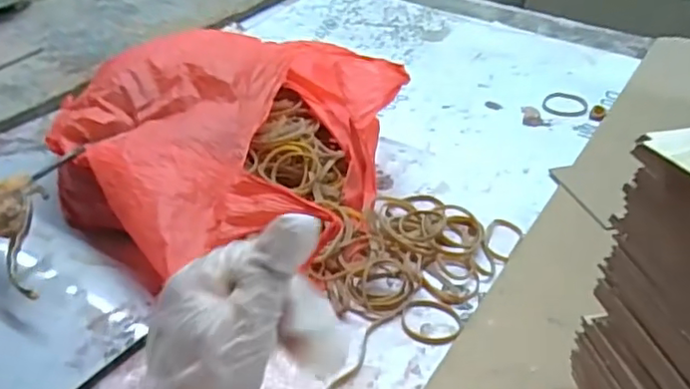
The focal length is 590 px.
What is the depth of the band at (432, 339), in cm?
49.4
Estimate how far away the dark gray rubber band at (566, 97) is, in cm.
80.1
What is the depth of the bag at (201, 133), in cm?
61.4
